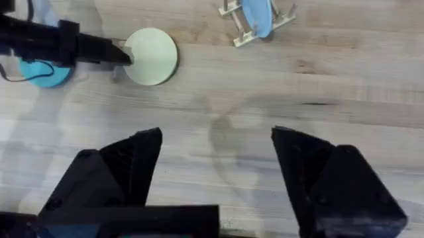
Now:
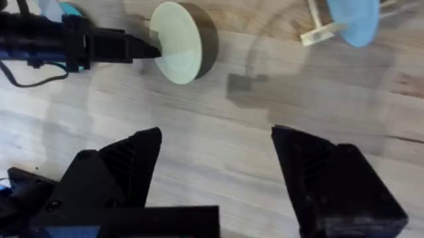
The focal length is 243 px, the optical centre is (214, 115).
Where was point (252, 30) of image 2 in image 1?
[201, 41]
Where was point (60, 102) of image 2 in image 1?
[29, 119]
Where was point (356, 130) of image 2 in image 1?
[282, 103]
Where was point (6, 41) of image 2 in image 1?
[12, 35]
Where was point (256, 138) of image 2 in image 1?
[213, 122]
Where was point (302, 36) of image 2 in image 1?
[234, 40]
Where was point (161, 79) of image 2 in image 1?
[132, 84]
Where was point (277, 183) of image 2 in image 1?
[235, 159]
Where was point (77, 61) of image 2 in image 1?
[70, 53]
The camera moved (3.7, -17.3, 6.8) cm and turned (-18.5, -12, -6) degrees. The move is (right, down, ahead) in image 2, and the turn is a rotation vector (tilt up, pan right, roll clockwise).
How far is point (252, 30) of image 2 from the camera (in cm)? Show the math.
Same point in image 1: (201, 41)
Lens distortion: small
With the camera's turn undone = (201, 41) rotated by (18.5, 12, 6) degrees = (269, -58)
Parallax in y = -58 - 30 = -88 px
Pixels from centre = -58 - 115 = -173 px
Depth = (focal length · move down - pixels from centre · move ahead) / parallax = (243 · (-17.3) - (-173) · 6.8) / (-88) = (-4203.9 - (-1176.4)) / (-88) = -3027.5 / (-88) = 34.4 cm
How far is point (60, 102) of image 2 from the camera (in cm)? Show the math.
Same point in image 1: (29, 119)
Lens distortion: small
With the camera's turn undone = (29, 119) rotated by (18.5, 12, 6) degrees = (96, 27)
Parallax in y = 27 - 102 = -75 px
Pixels from centre = 27 - 115 = -88 px
Depth = (focal length · move down - pixels from centre · move ahead) / parallax = (243 · (-17.3) - (-88) · 6.8) / (-75) = (-4203.9 - (-598.4)) / (-75) = -3605.5 / (-75) = 48.1 cm
